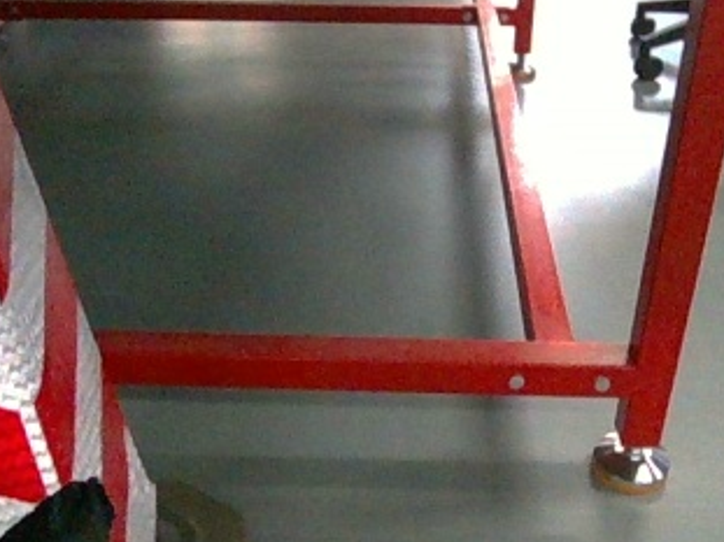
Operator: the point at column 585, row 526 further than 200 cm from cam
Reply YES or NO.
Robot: NO
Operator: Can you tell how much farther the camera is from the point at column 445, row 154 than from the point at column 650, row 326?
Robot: Depth difference is 84.0 cm.
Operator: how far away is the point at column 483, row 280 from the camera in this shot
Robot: The point at column 483, row 280 sits about 125.2 cm away.
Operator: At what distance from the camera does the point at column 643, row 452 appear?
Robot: The depth is 88.7 cm.
